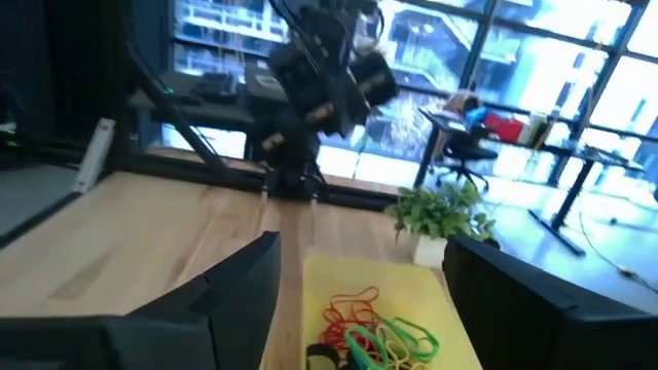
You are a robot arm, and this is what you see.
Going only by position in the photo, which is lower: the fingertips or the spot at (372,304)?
The spot at (372,304) is lower in the photo.
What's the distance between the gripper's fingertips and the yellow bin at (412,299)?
About 41.5 centimeters straight-line.
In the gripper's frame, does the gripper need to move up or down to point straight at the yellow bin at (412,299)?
Shift down.
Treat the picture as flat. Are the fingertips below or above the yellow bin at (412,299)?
The fingertips appear above the yellow bin at (412,299) in the picture.
